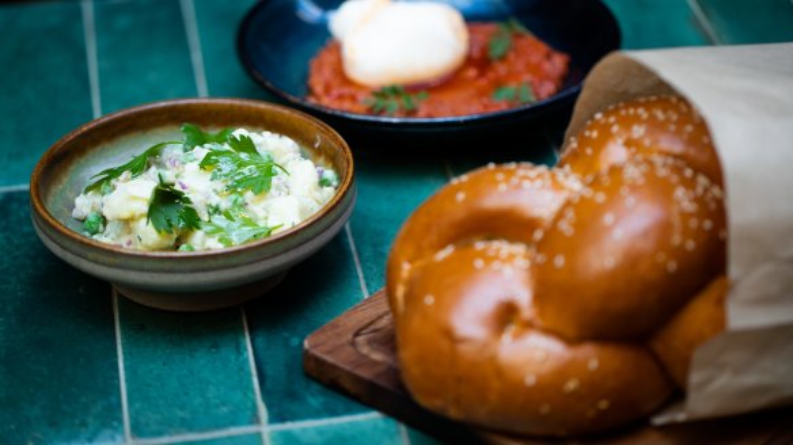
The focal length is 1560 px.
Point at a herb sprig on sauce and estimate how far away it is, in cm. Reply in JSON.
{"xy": [394, 101], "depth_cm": 94.3}
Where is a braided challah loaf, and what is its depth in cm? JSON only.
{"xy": [566, 277], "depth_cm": 64.2}
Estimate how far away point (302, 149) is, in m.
0.829
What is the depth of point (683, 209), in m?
0.646
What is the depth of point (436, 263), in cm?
67.4
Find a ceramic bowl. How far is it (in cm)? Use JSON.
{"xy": [198, 265], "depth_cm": 72.1}
